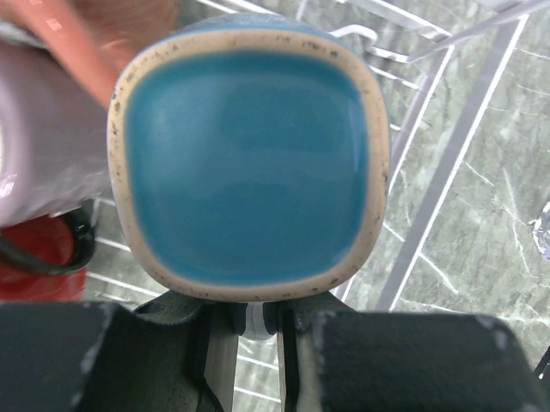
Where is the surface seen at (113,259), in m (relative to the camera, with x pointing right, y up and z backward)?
(-0.129, -0.041, -0.268)

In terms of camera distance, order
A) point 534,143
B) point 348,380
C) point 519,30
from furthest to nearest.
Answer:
point 534,143 → point 519,30 → point 348,380

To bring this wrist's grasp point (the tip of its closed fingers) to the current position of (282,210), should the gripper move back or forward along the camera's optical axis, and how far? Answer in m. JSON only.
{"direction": "back", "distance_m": 0.084}

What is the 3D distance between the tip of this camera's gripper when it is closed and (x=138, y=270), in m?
0.163

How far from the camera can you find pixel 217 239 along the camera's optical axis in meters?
0.066

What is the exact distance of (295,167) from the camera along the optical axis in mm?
63

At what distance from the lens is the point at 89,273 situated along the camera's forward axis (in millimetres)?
270

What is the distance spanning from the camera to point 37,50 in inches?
5.40

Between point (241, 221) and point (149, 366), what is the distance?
0.122ft

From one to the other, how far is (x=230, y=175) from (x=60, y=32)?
0.095 metres

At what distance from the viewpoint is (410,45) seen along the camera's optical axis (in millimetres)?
235

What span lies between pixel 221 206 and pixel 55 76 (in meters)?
0.124

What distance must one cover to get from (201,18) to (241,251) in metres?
0.216

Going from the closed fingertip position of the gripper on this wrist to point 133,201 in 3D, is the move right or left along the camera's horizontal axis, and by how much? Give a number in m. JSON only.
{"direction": "left", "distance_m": 0.020}

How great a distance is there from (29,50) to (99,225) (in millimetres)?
154

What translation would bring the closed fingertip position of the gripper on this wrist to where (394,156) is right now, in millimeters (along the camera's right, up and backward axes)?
(97, 57, -104)

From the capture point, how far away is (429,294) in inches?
11.12

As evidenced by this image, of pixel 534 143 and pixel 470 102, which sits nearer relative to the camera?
pixel 470 102

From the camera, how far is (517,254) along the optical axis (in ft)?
0.904

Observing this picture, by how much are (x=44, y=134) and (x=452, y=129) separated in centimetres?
25.5

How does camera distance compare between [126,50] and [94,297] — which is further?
[94,297]

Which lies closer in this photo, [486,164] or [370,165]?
[370,165]

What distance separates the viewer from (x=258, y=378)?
62 millimetres

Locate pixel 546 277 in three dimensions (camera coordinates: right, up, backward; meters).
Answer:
(0.230, -0.059, -0.281)

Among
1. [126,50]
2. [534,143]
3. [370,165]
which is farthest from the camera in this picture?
[534,143]

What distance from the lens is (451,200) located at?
26.3 centimetres

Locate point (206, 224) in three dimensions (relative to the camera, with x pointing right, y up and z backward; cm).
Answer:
(-1.3, -0.3, -6.6)
